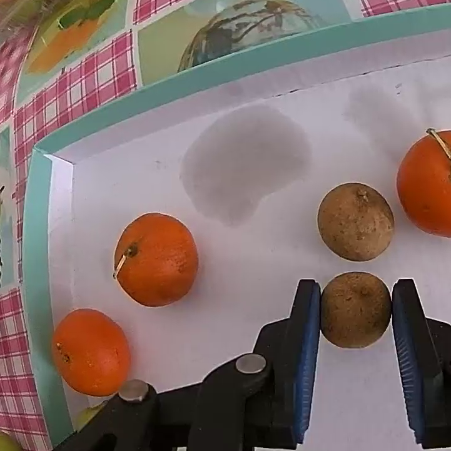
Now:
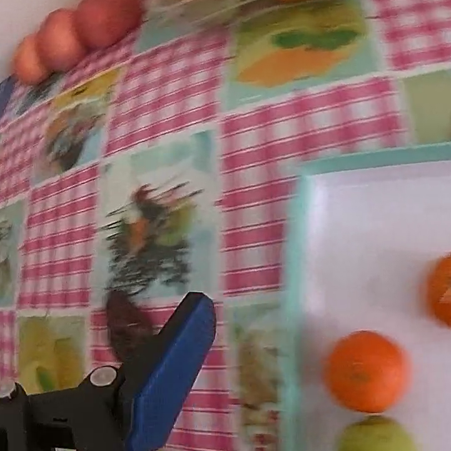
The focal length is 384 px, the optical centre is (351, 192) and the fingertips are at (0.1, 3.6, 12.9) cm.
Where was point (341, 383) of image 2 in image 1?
[60, 365]
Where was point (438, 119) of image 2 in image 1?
[168, 64]
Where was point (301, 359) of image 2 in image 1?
[52, 341]
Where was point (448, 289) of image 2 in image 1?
[123, 262]
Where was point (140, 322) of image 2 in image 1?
out of view
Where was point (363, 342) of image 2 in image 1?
[72, 322]
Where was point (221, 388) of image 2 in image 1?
[30, 372]
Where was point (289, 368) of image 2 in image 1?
[36, 350]
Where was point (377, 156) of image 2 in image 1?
[87, 123]
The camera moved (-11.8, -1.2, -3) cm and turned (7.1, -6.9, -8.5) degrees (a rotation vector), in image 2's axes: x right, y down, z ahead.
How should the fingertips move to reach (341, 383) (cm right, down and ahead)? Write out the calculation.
Same point in image 1: (60, 365)
Lens distortion: too large to triangulate
Estimated depth ≈ 15.5 cm
Right of the camera ≈ -0.5 cm
Down from the camera ≈ 8.4 cm
Offset = (right, down, depth) - fingertips = (-0.5, 8.4, 15.5) - (0.1, 3.6, 12.9) = (-0.6, 4.8, 2.6) cm
Is that point where the fingertips would close? no
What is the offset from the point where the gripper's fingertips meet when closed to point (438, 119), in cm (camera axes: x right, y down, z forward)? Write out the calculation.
Same point in image 1: (168, 64)
Lens distortion: too large to triangulate
Estimated depth ≈ 22.7 cm
Right of the camera ≈ 5.3 cm
Down from the camera ≈ -4.5 cm
Offset = (right, down, depth) - fingertips = (5.3, -4.5, 22.7) - (0.1, 3.6, 12.9) = (5.2, -8.1, 9.8) cm
Is that point where the fingertips would close? no
